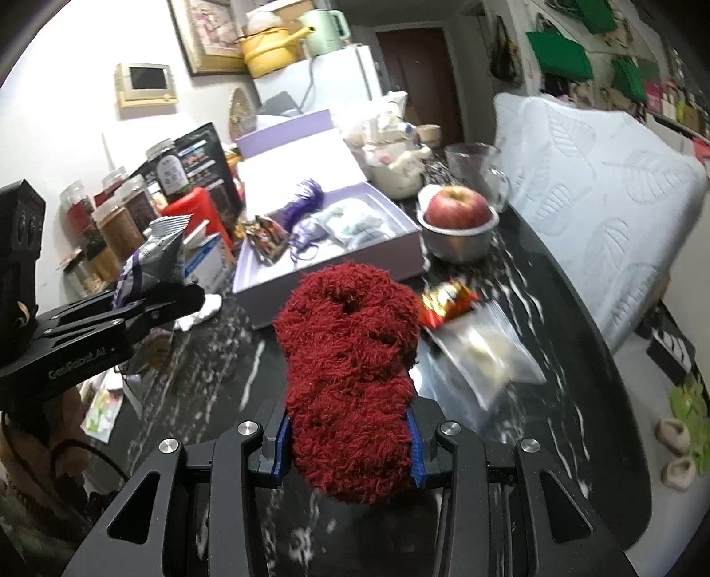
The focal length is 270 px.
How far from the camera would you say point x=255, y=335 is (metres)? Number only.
0.308
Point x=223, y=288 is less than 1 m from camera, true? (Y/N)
Y
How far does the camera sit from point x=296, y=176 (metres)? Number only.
0.476
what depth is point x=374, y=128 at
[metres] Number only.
0.395
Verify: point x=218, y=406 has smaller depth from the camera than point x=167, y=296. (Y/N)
N
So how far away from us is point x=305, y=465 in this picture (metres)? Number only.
0.077
